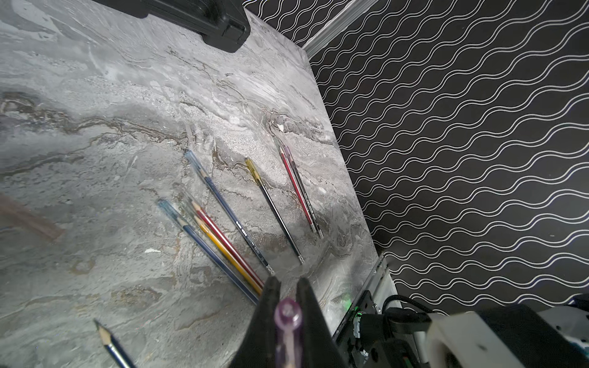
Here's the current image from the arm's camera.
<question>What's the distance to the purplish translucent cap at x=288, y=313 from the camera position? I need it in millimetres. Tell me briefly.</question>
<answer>It's about 73 millimeters away.</answer>
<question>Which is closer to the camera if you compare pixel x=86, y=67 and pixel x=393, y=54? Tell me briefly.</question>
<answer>I'd say pixel x=86, y=67.</answer>
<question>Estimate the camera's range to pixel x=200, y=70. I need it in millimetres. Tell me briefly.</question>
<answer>About 339 millimeters from the camera.</answer>
